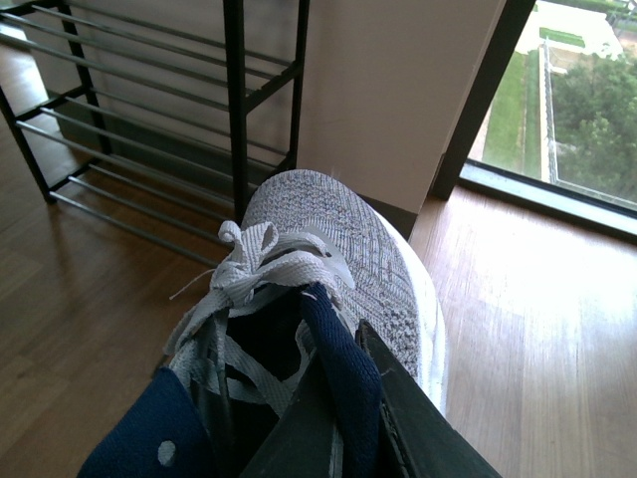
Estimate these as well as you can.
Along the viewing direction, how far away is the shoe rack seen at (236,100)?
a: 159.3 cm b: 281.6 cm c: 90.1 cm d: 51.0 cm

d

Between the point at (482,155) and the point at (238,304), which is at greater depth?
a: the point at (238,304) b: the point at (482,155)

b

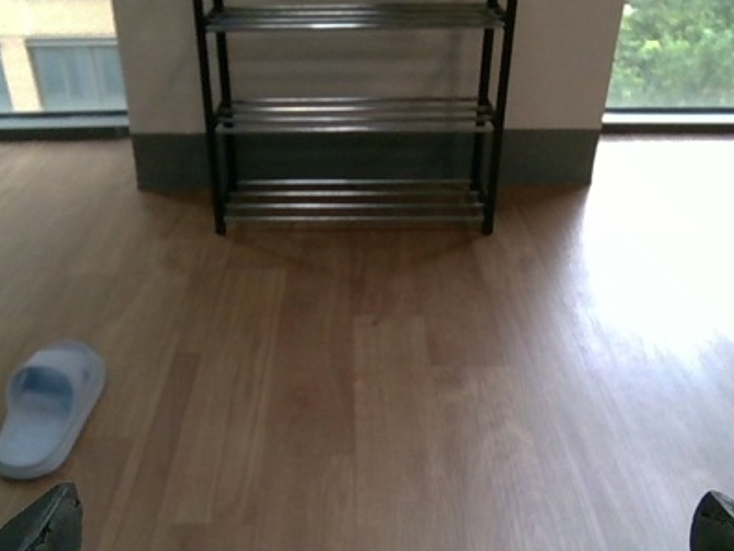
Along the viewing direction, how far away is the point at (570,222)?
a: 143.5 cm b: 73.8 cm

a

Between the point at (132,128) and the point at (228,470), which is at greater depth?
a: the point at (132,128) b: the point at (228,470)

a

